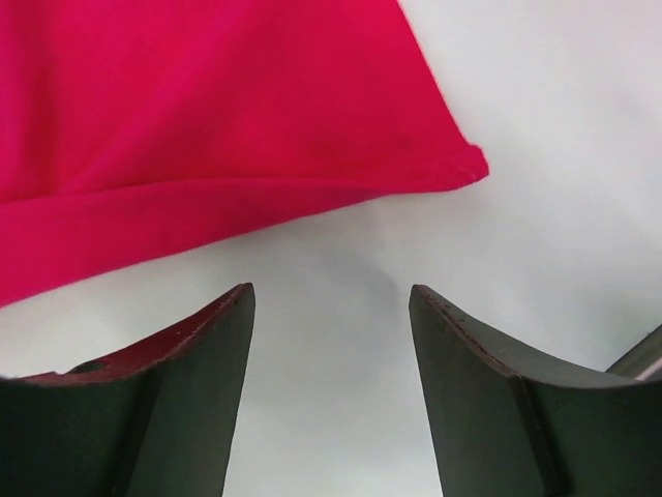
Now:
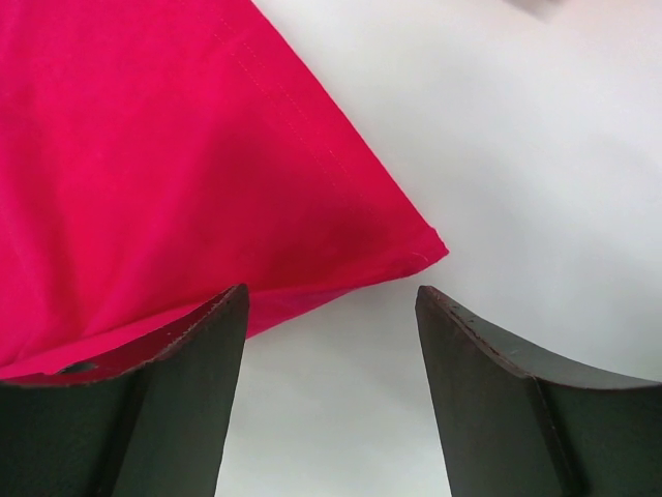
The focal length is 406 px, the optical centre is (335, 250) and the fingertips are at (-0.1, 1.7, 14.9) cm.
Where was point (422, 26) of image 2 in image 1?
out of view
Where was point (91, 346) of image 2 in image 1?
[71, 206]
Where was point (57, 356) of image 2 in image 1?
[28, 210]
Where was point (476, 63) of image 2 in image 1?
out of view
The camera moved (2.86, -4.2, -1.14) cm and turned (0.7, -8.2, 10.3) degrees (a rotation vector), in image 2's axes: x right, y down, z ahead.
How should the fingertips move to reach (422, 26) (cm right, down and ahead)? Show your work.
In image 1: out of view, so can't triangulate
Depth by eye: about 17.0 cm
Right of the camera = (x - centre x) * depth / focal length = (422 - 335) * 17.0 / 406 = 3.6 cm
Down from the camera = (y - centre y) * depth / focal length = (26 - 250) * 17.0 / 406 = -9.4 cm
Offset = (right, down, depth) - fingertips = (3.6, -9.4, 17.0) - (-0.1, 1.7, 14.9) = (3.7, -11.1, 2.1) cm
Between the fingers? no
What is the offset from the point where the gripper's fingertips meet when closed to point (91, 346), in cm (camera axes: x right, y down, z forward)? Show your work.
In image 1: (71, 206)
Lens distortion: small
Without the rotation = (71, 206) rotated by (-0.7, 8.2, -10.3) degrees = (144, 253)
Disparity in y = 253 - 346 = -93 px
Pixels from centre = 253 - 250 = 3 px
Depth = (focal length * move down - pixels from centre * move ahead) / disparity = (406 * (-4.2) - 3 * (-1.14)) / (-93) = (-1705.2 - (-3.42)) / (-93) = -1701.78 / (-93) = 18.3 cm
Right of the camera = (x - centre x) * depth / focal length = (91 - 335) * 18.3 / 406 = -11.0 cm
Down from the camera = (y - centre y) * depth / focal length = (346 - 250) * 18.3 / 406 = 4.3 cm
Offset = (right, down, depth) - fingertips = (-11.0, 4.3, 18.3) - (-0.1, 1.7, 14.9) = (-10.9, 2.6, 3.4) cm
Between the fingers? no
